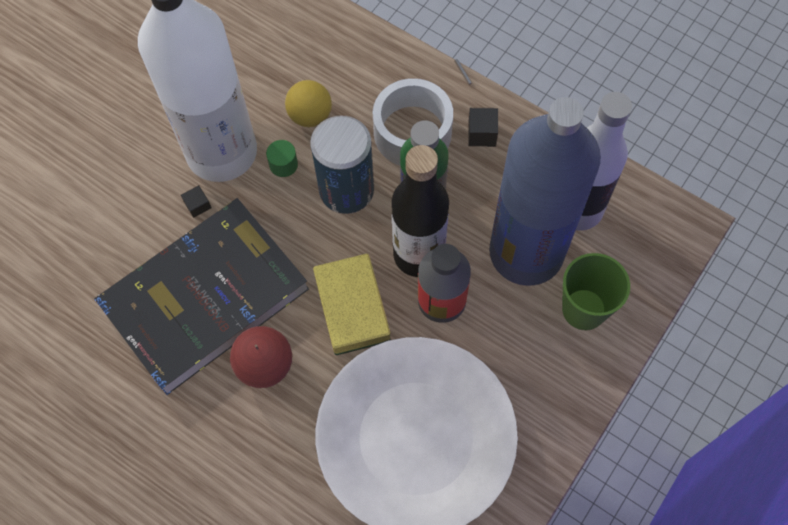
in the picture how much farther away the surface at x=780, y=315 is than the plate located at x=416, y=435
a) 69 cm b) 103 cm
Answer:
b)
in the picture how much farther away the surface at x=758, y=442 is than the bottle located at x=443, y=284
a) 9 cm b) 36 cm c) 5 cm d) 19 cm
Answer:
b)
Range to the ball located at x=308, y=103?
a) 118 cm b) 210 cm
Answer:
a)
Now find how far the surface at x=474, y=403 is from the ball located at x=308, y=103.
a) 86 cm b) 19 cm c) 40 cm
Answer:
c)
